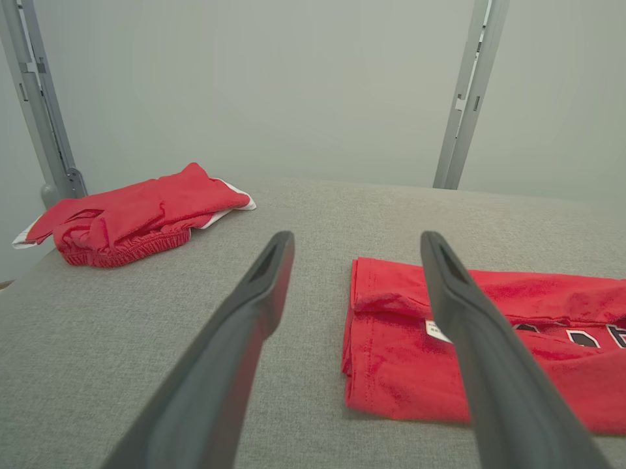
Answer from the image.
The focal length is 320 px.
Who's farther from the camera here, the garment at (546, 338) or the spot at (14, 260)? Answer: The spot at (14, 260).
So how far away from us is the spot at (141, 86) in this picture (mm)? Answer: ~779 millimeters.
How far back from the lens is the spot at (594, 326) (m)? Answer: ~0.265 meters.
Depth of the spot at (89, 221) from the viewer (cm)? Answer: ~34.0 centimeters.
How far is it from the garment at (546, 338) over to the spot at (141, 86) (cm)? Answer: ~91.3 centimeters.
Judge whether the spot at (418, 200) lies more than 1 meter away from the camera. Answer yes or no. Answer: No.
